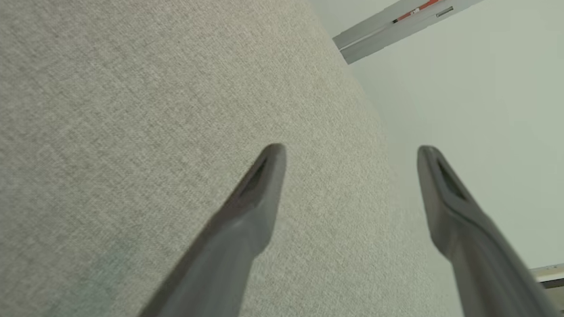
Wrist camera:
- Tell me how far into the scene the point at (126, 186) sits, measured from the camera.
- roughly 15.9 cm
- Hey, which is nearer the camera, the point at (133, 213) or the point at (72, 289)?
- the point at (72, 289)
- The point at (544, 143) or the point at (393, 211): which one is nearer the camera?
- the point at (393, 211)
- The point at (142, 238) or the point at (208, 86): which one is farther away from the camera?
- the point at (208, 86)
